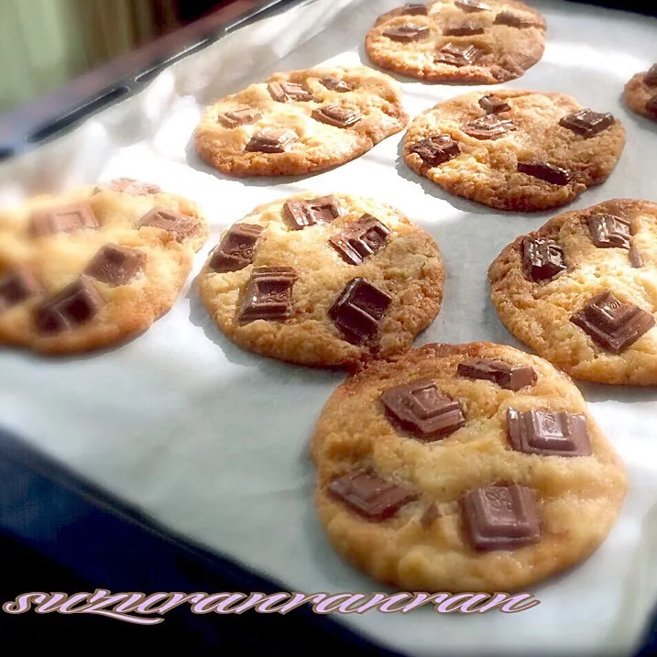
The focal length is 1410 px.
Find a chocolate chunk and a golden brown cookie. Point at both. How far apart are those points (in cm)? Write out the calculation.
Chocolate chunk: pixel (370, 494), depth ≈ 34.3 cm
Golden brown cookie: pixel (645, 295), depth ≈ 40.5 cm
Difference in the image plane ≈ 8.8 cm
Depth difference = 40.5 - 34.3 = 6.2 cm
Distance = √(difference in the image plane² + depth difference²) = √(8.8² + 6.2²) = 10.8 cm
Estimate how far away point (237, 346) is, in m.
0.395
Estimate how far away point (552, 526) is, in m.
0.336
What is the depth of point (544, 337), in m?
0.395
